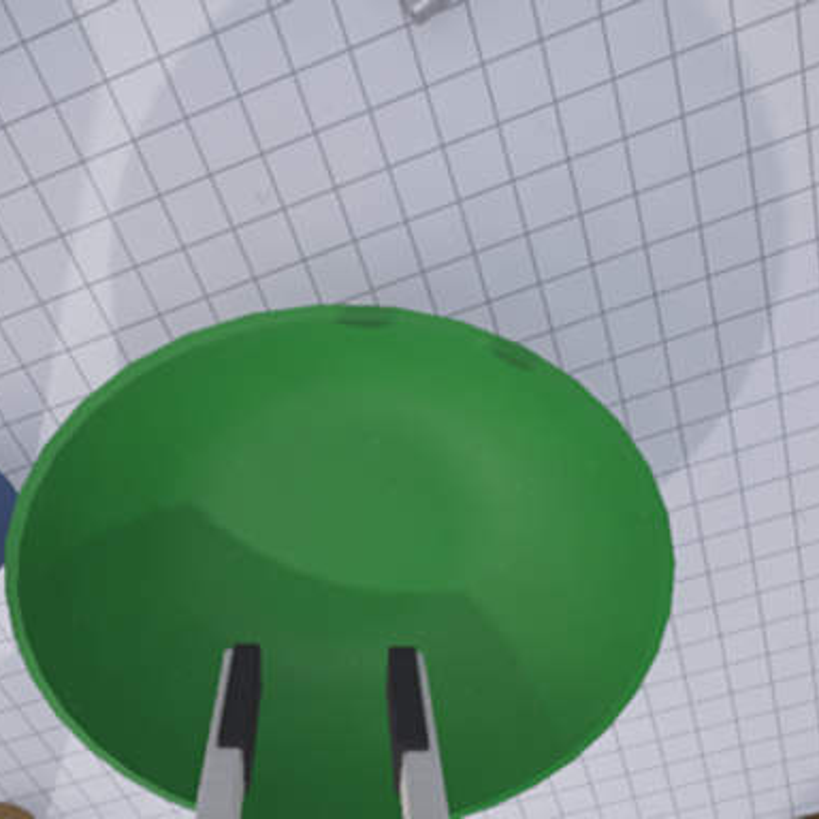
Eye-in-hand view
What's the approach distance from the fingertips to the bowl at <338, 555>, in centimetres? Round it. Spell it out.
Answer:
six centimetres
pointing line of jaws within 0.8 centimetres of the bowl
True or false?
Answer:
false
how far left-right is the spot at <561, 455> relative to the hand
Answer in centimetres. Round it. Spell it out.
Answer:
six centimetres to the right
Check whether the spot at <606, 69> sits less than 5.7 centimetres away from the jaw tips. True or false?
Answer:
false
